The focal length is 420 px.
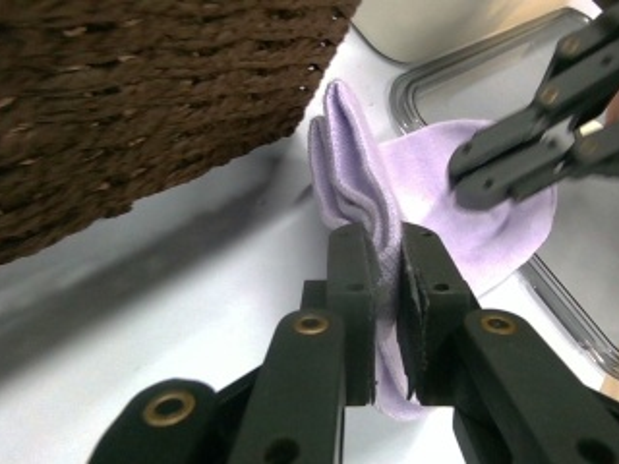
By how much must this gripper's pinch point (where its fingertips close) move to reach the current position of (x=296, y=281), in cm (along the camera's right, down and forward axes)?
(-2.3, 1.2, 4.8)

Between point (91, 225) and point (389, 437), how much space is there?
125 mm

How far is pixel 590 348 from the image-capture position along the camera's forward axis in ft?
0.64

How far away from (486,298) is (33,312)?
0.17 metres

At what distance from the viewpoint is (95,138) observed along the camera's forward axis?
0.11m

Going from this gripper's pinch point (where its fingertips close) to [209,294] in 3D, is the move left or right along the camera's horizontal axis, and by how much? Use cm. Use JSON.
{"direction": "left", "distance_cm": 5.3}

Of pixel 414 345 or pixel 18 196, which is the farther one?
pixel 18 196

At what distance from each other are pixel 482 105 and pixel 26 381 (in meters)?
0.26

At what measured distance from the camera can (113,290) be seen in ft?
0.45

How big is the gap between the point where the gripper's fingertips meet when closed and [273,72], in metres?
0.07

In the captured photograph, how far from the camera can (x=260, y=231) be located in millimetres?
163

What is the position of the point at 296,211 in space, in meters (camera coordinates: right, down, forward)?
(-0.005, -0.008, 0.172)

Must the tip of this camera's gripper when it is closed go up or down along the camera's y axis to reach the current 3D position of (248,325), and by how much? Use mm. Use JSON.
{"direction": "down", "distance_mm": 26}

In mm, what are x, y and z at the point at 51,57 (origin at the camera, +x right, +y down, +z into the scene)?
(-48, -33, 81)

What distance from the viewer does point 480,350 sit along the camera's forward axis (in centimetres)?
6.3

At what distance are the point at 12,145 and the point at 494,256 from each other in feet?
0.52

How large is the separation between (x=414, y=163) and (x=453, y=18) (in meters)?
0.11

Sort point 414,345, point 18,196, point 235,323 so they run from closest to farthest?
point 414,345
point 18,196
point 235,323

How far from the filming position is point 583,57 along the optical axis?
0.15 meters

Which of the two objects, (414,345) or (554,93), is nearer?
(414,345)

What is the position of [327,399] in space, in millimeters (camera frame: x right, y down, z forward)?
(2, 22, 54)

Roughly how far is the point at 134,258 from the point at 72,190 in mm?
31

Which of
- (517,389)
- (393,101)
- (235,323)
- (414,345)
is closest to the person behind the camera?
(517,389)

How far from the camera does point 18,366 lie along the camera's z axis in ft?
0.39

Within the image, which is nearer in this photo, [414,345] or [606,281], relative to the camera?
[414,345]

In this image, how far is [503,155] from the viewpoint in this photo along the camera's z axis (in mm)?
153

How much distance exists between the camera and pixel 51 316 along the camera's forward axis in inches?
5.01
